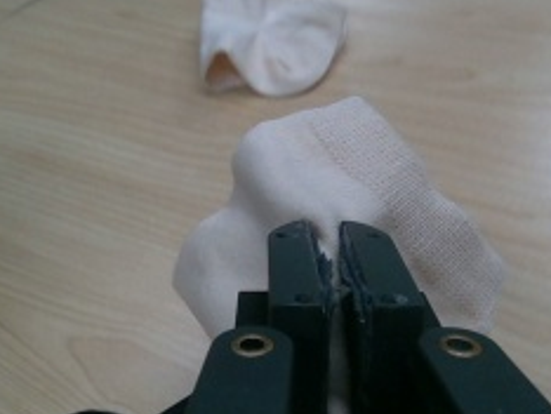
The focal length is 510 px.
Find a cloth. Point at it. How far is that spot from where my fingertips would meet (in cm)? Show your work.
Where the fingertips would meet: pixel (324, 267), depth ≈ 11.2 cm
Cloth: pixel (271, 31), depth ≈ 30.2 cm
Ahead = object depth - fingertip depth = 30.2 - 11.2 = 19.0 cm
Right of the fingertips ≈ -1.6 cm
Down from the fingertips ≈ -12.8 cm
Distance = √(ahead² + right² + down²) = √(19.0² + (-1.6)² + (-12.8)²) = 23.0 cm
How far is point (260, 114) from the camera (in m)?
0.278
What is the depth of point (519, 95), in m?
0.264
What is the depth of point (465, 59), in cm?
28.9
